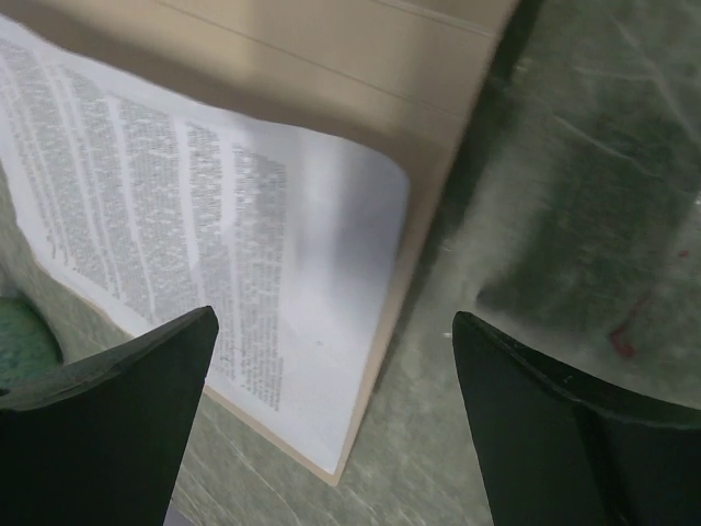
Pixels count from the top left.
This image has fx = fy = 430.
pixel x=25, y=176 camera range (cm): 29.7
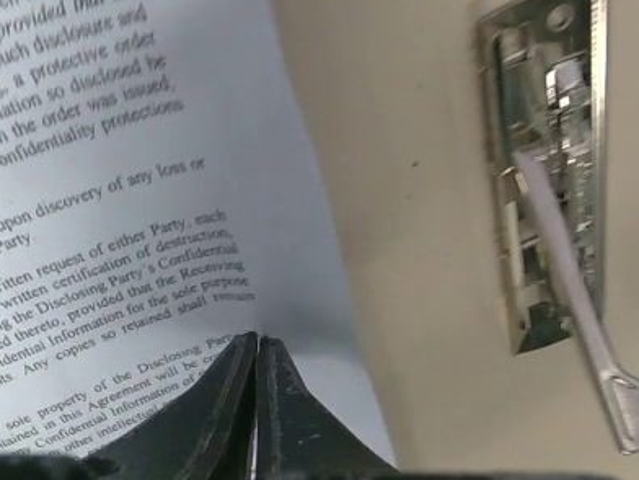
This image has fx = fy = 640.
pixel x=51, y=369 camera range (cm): 14.6
